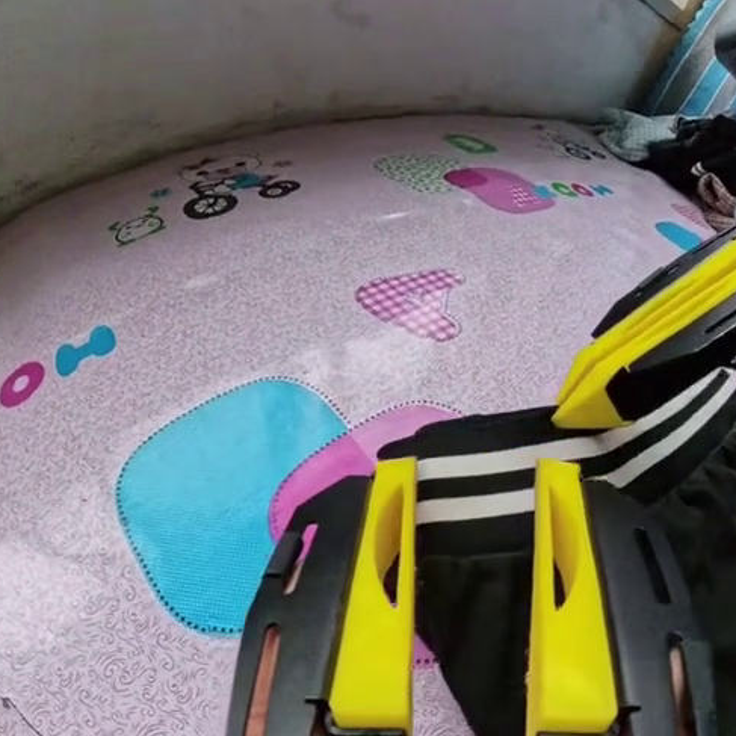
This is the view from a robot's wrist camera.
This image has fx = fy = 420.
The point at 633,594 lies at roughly 0.063 m from the camera.
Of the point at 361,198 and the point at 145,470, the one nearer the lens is the point at 145,470.
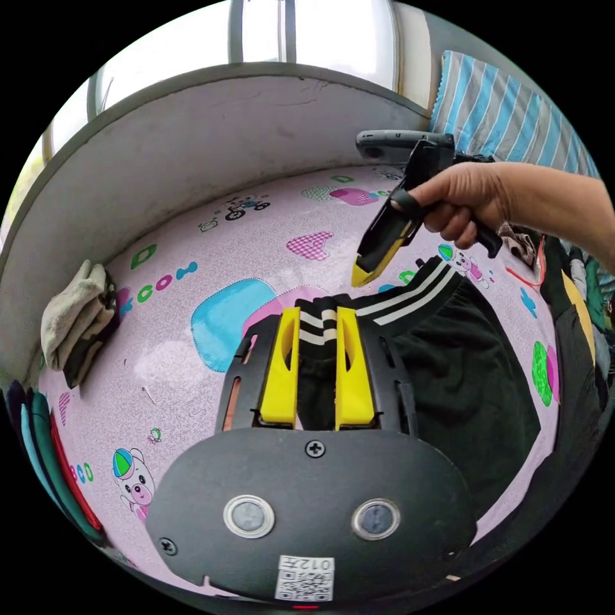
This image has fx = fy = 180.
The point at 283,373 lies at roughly 0.078 m from the camera.
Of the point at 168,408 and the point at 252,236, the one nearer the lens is the point at 168,408.
